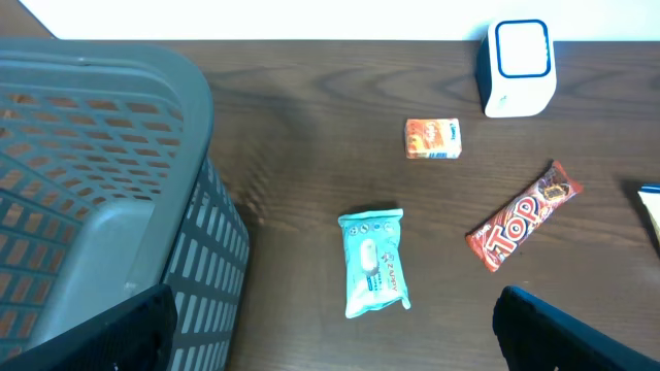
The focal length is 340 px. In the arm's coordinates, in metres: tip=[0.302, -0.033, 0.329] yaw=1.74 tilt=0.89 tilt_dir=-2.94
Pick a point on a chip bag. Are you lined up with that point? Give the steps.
Chip bag: pixel (376, 288)
Going straight down, the gripper lands at: (339, 332)
Gap right in the picture ≈ 0.044 m
Gap up in the picture ≈ 0.047 m
Picture right, in the arm's axes = (cos(yaw), sin(yaw)) = (cos(1.74), sin(1.74)) = (-0.168, 0.986)
Picture up, in the arm's axes = (-sin(yaw), cos(yaw)) = (-0.986, -0.168)
Move = gap right × picture right + gap up × picture up = 0.044 × (-0.168, 0.986) + 0.047 × (-0.986, -0.168) = (-0.054, 0.035) m
New position = tip + move = (0.302, -0.033) + (-0.054, 0.035) = (0.248, 0.002) m
Distance to move = √((-0.054)² + 0.035²) = 0.064 m
Lined up (within 0.02 m)? 0.064 ≥ 0.02, so no
